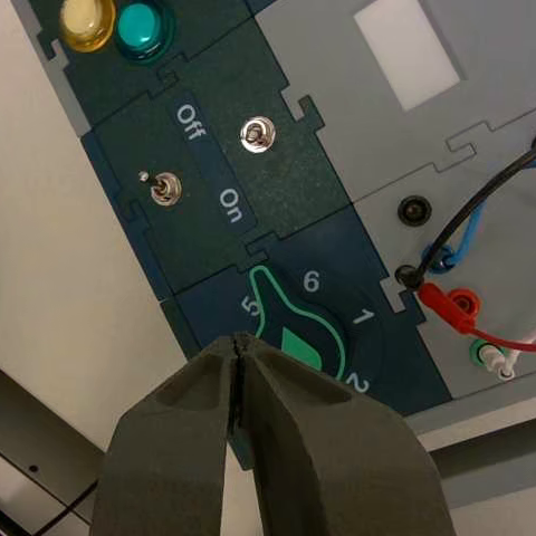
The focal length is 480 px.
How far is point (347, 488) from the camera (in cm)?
7.0
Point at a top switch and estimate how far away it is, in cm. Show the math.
Position in the image: (257, 134)
Opposite edges: (257, 116), (257, 153)
Span in the image = 153 - 116 = 37 px
Physical span ~ 1.7 cm
Distance from the camera = focal length * physical span / span in the image = 480 * 1.7 / 37 = 22.1 cm
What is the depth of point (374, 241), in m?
0.214
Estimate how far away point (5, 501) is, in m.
0.522
